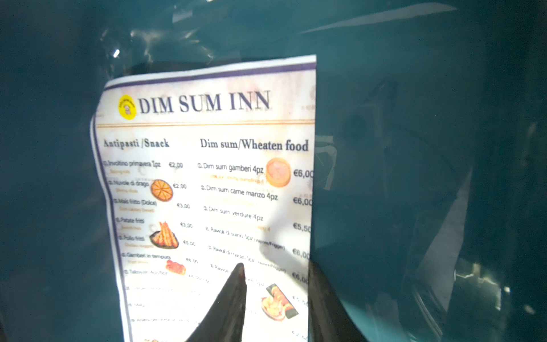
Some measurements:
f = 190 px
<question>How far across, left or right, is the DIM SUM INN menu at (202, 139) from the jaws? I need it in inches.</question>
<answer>Estimate: 1.4 inches to the left.</answer>
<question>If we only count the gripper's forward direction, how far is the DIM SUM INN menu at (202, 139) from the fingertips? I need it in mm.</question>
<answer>23 millimeters more.</answer>
